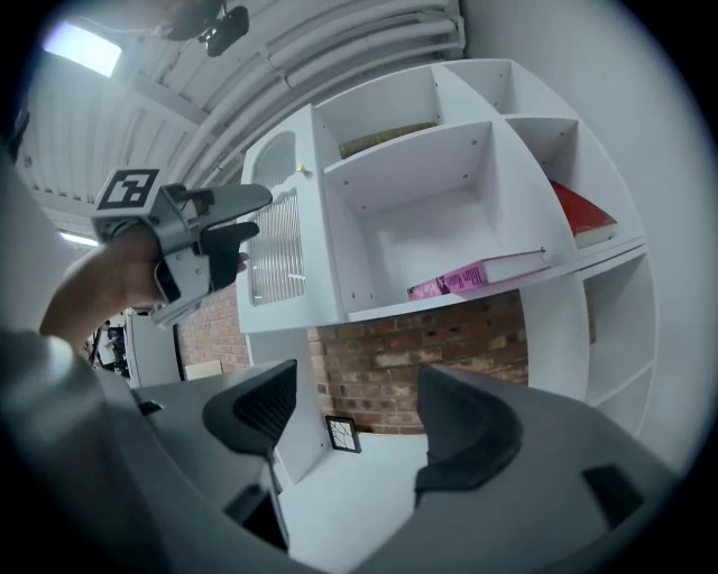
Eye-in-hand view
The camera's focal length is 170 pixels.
<question>Report the depth value at the surface at (319, 355).
a: 127 cm
b: 65 cm</question>
<answer>b</answer>
<question>Along the viewing direction, how far away is the surface at (334, 219)?
a: 16 cm
b: 35 cm
c: 8 cm</question>
<answer>b</answer>
<question>Guess how far the surface at (309, 270) is from the lens.
a: 14 cm
b: 30 cm</question>
<answer>b</answer>
<question>At what distance from the camera does the surface at (362, 343) appear?
a: 59 cm
b: 34 cm
c: 20 cm</question>
<answer>a</answer>
<question>From where the camera is, is the surface at (343, 299) the more distant one compared to the surface at (454, 235)?
a: Yes
b: No</question>
<answer>b</answer>
